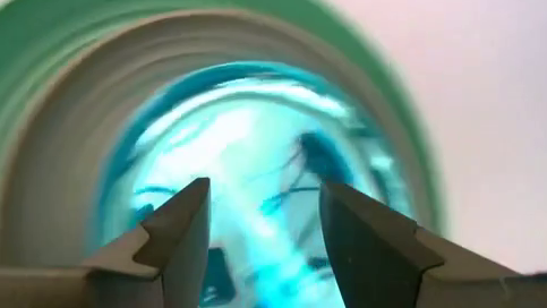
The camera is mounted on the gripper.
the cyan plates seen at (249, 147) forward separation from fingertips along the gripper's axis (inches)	2.6
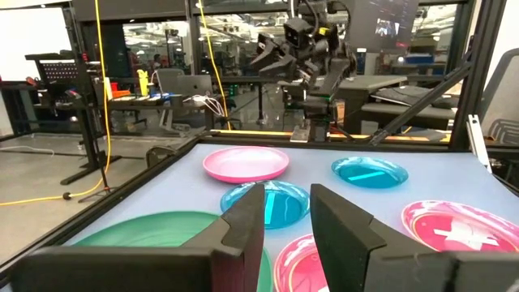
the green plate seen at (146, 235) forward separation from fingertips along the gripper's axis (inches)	7.5
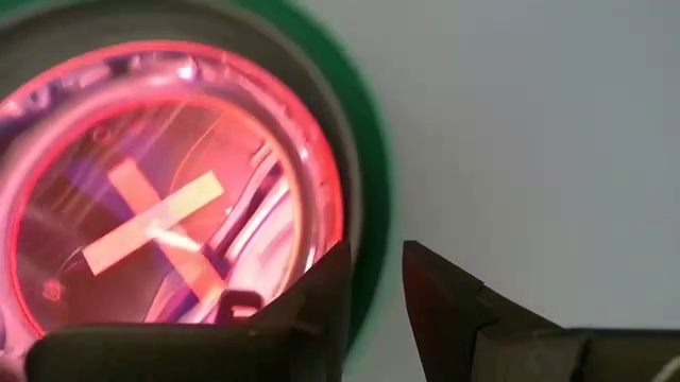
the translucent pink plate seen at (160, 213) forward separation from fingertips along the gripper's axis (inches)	1.0
